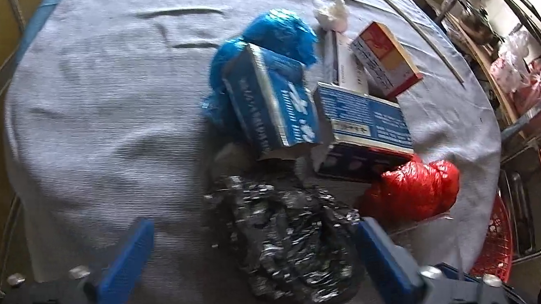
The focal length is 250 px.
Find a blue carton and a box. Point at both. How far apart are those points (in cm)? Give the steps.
Blue carton: pixel (272, 101), depth ≈ 14.2 cm
Box: pixel (366, 136), depth ≈ 18.4 cm
Difference across the image ≈ 7.9 cm
Depth difference = 18.4 − 14.2 = 4.2 cm
Distance = √(difference across the image² + depth difference²) = √(7.9² + 4.2²) = 8.9 cm
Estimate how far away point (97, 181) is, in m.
0.16
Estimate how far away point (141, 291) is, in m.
0.14
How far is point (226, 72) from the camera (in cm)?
17.3
